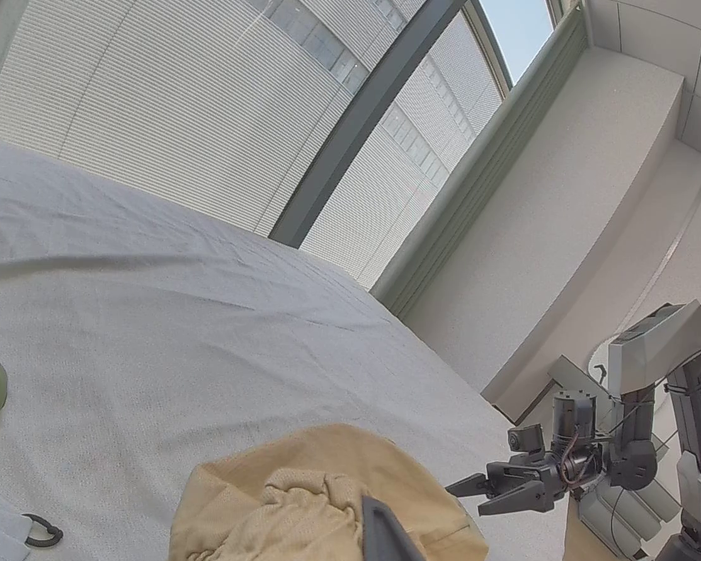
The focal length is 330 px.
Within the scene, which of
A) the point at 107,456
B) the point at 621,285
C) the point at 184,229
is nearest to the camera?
the point at 107,456

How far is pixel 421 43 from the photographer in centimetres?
136.8

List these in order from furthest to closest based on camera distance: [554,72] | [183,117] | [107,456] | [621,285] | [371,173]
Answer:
[621,285]
[554,72]
[371,173]
[183,117]
[107,456]

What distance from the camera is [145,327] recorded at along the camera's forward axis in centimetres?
39.8

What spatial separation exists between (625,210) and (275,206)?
2363mm

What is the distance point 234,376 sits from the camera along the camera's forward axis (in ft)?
1.393

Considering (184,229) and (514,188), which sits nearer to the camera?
(184,229)

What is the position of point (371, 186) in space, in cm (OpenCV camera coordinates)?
(11.0, -49.5, 171.9)

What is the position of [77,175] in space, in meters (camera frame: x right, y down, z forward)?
(-0.754, -0.322, 0.736)

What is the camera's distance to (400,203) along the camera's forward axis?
1.907 m

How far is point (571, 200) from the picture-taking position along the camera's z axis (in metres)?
1.897

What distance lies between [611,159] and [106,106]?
2683mm

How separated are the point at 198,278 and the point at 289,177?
3.310 feet

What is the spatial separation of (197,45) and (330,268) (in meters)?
1.084

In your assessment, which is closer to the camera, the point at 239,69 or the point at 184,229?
the point at 184,229

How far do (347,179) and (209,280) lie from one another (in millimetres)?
1111

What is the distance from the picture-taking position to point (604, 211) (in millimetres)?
1767

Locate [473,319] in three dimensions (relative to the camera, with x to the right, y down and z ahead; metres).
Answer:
(0.816, 0.246, 2.085)

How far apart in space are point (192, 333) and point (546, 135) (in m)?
2.554

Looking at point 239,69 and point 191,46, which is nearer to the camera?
point 191,46

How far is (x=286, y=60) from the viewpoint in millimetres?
1217

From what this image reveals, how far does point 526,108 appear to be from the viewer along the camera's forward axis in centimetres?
193.8

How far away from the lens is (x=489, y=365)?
196.0 centimetres
